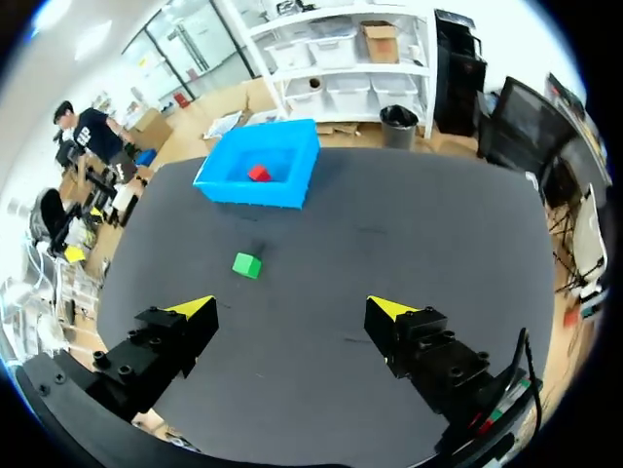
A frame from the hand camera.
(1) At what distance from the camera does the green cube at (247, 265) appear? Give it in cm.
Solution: That's 29.9cm.
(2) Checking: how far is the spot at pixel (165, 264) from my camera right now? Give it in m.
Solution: I'd say 0.391m.
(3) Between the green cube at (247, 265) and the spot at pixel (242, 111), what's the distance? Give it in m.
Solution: approx 1.717m
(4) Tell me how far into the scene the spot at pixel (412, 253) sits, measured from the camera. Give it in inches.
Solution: Maybe 10.3in.
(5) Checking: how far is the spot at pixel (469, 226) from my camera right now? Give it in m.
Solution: 0.243m.
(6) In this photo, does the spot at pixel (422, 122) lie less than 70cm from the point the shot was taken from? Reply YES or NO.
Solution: NO
